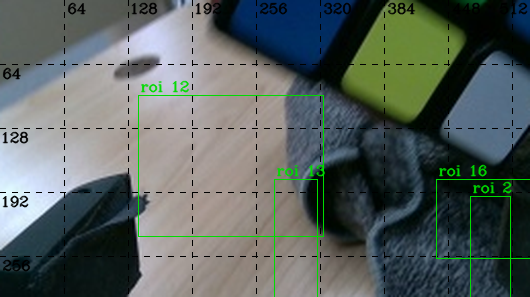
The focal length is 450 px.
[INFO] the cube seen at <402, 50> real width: 1.8 cm.
